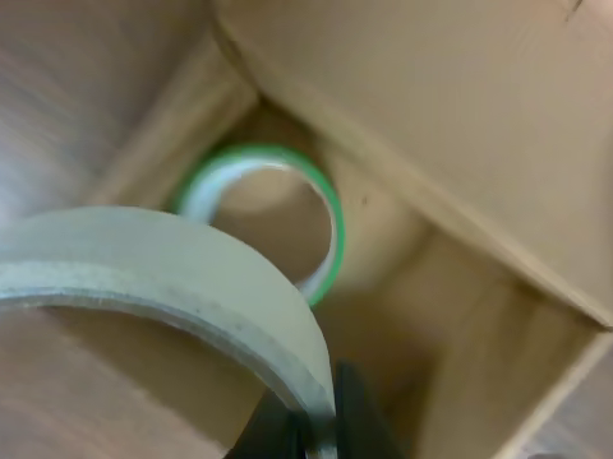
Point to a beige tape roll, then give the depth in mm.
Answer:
(170, 260), 71 mm

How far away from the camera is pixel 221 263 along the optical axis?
0.08 m

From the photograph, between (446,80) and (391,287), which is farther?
(391,287)

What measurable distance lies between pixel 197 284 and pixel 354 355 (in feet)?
0.70

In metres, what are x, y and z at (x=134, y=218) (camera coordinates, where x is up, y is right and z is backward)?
(0.002, -0.033, -0.081)

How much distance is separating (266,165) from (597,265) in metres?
0.17

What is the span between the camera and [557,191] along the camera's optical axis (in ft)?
0.53

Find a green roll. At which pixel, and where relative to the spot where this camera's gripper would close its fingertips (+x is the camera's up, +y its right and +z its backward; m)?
[326,218], offset (0.041, 0.010, -0.161)

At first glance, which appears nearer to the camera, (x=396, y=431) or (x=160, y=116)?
(x=160, y=116)

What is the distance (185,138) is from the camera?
0.20m

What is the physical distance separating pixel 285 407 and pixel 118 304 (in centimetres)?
3.2

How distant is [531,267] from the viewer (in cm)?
15.5

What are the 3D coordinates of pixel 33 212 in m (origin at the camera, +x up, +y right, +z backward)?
(0.011, -0.175, -0.269)

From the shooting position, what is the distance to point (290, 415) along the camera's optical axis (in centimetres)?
7.0

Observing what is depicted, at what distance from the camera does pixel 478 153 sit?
158 millimetres

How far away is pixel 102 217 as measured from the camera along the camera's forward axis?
80mm

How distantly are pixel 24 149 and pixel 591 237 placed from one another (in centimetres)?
31.4

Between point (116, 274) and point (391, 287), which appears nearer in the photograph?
point (116, 274)

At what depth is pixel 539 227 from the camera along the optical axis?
156mm
